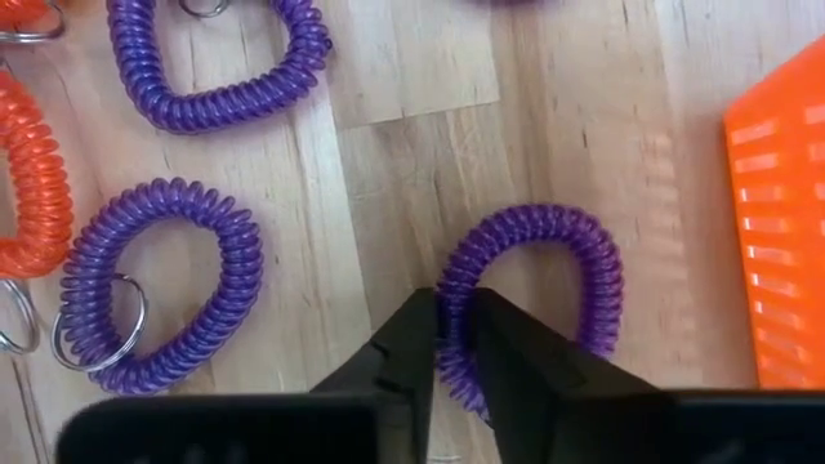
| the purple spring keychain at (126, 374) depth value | 106 mm. |
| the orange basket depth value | 87 mm. |
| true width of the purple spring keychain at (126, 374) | 45 mm. |
